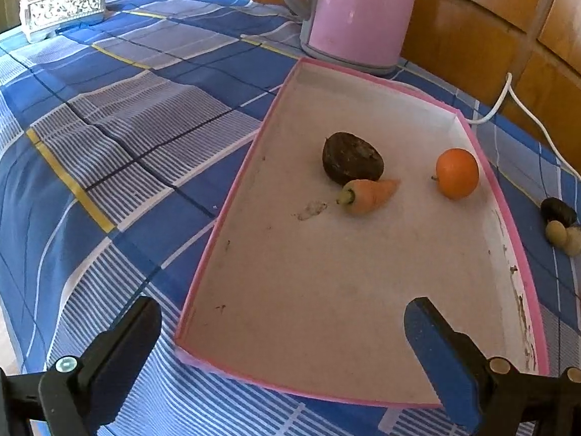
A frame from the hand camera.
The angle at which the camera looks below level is 48 deg.
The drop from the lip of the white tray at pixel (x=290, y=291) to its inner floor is 2.4 cm.
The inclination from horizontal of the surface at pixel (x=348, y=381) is 1 deg.
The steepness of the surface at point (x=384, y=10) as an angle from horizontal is 85 deg.
